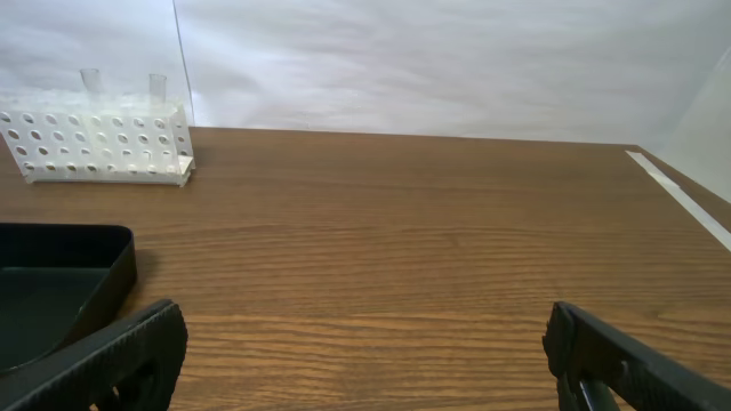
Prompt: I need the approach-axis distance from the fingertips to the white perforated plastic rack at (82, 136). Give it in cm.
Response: 29.3 cm more.

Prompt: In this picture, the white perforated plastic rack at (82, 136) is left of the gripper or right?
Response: Left.

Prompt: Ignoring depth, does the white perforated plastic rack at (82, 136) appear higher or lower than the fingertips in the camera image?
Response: In the camera image, the white perforated plastic rack at (82, 136) appears higher than the fingertips.

